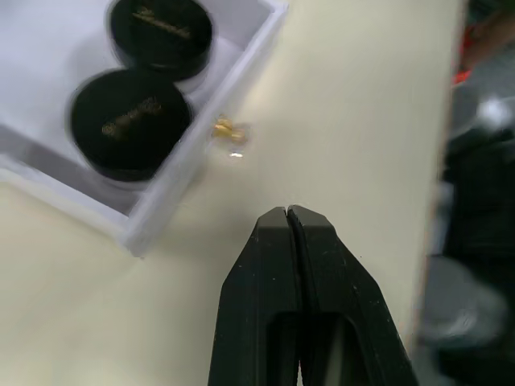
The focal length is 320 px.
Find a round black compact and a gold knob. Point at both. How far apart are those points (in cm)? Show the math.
Round black compact: at (159, 35), depth ≈ 15.3 cm
Gold knob: at (226, 129), depth ≈ 16.8 cm
Difference across the image ≈ 5.3 cm
Depth difference = 16.8 - 15.3 = 1.5 cm
Distance = √(difference across the image² + depth difference²) = √(5.3² + 1.5²) = 5.5 cm
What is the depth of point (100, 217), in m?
0.12
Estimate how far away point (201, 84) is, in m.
0.18
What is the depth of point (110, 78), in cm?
13.8
